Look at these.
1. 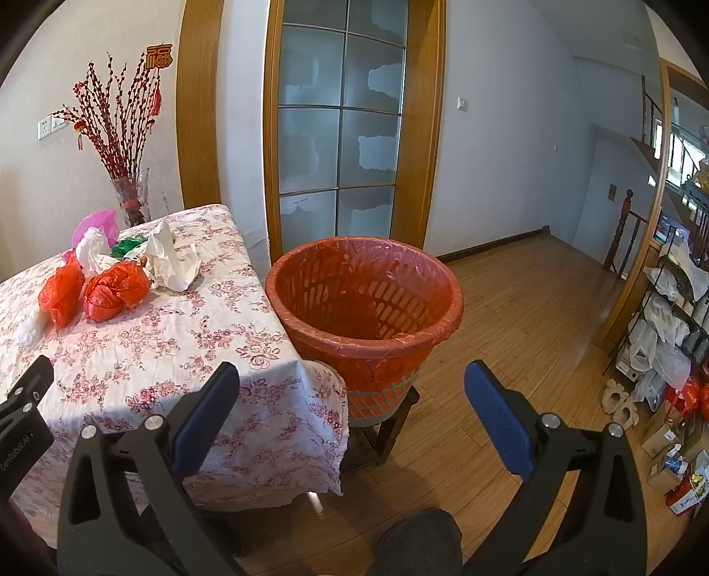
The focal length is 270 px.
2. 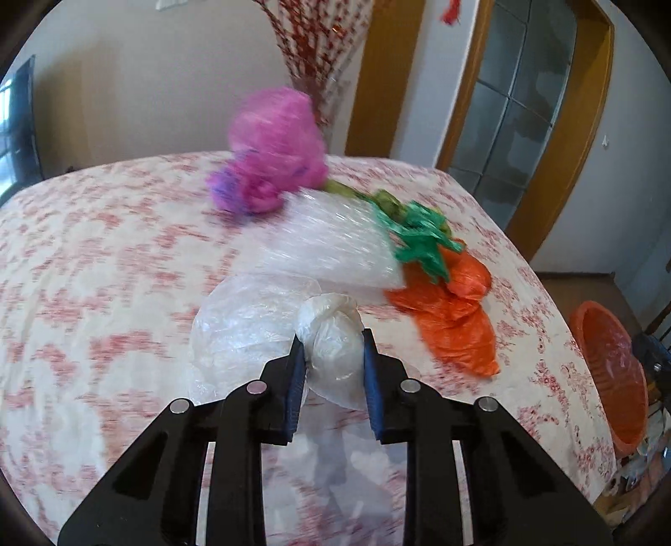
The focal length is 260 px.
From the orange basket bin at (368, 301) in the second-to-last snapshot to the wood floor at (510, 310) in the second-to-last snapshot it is 1.46 meters.
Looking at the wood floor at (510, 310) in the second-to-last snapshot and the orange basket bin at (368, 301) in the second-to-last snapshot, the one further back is the wood floor.
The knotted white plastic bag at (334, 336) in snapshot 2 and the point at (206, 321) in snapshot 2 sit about 0.08 meters from each other.
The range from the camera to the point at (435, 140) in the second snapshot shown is 0.82 meters.
